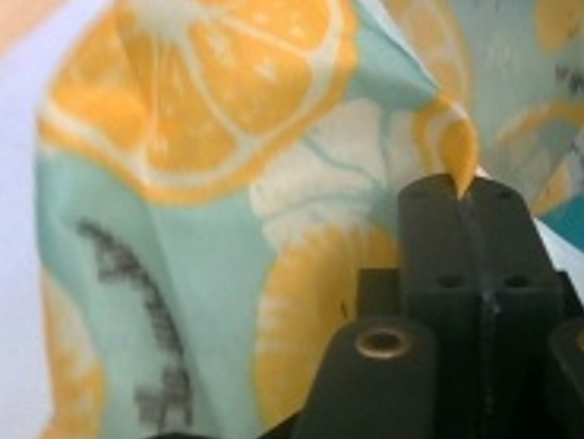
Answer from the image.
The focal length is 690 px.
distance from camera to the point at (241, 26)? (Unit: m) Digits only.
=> 0.121
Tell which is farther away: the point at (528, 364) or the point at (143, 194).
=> point at (143, 194)
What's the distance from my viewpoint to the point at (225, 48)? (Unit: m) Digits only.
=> 0.122
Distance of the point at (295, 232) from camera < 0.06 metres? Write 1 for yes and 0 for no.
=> 0
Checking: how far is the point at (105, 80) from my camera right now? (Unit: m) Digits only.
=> 0.137
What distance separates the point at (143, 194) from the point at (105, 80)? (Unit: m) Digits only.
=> 0.025
